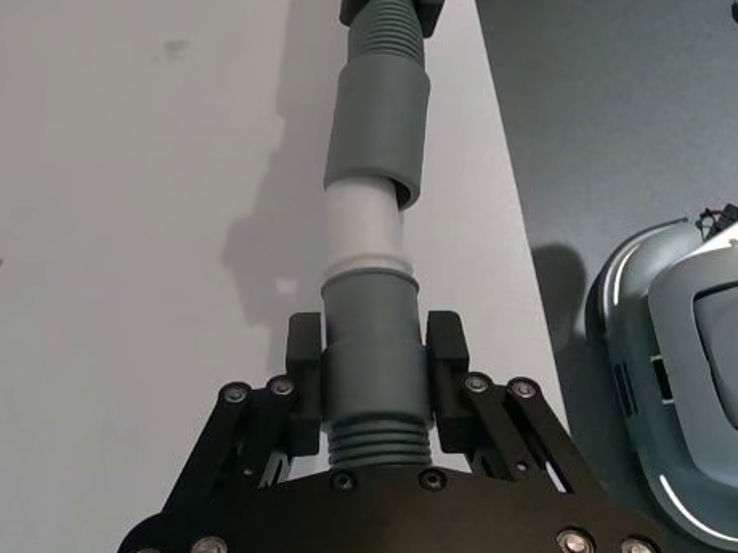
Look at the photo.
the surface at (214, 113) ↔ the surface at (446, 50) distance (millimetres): 139
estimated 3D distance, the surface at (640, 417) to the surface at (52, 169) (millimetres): 753
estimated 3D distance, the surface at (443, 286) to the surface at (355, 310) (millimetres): 156
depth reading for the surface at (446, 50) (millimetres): 365
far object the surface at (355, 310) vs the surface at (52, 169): surface at (52, 169)
